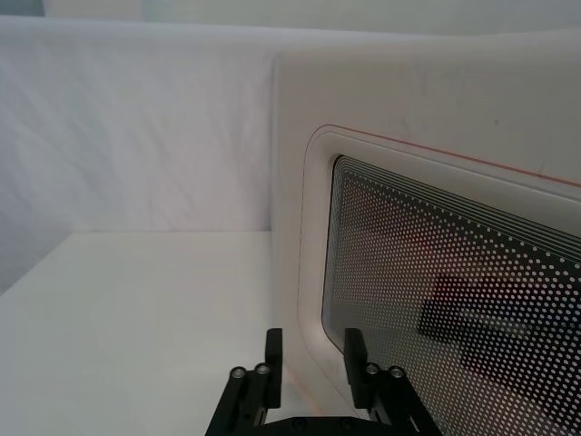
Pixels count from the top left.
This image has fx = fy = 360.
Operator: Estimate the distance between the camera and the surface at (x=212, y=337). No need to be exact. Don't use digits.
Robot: thirty-six centimetres
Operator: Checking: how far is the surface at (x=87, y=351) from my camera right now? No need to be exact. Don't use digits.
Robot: thirty-three centimetres
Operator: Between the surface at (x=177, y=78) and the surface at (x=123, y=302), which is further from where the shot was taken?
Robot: the surface at (x=177, y=78)
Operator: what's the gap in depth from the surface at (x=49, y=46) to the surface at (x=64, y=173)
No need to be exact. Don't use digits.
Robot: seven centimetres
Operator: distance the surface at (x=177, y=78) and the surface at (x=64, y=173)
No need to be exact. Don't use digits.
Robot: twenty-two centimetres
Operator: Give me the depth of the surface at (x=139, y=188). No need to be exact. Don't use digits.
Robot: fifty-four centimetres
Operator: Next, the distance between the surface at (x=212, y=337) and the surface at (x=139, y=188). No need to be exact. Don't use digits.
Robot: twenty-nine centimetres
